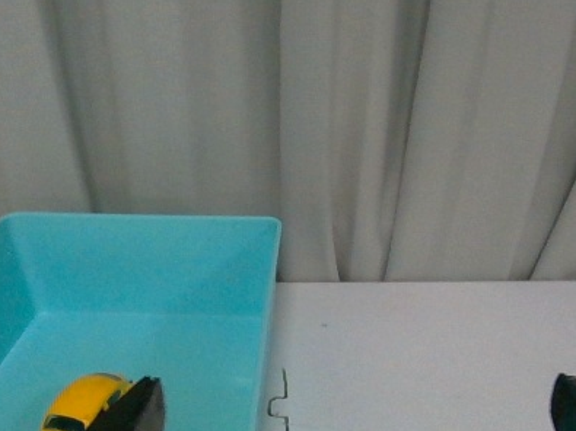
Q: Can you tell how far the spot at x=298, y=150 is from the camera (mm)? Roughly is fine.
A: Approximately 509 millimetres.
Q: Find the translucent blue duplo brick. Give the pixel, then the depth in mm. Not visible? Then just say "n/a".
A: n/a
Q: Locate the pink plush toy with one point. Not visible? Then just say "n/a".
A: n/a
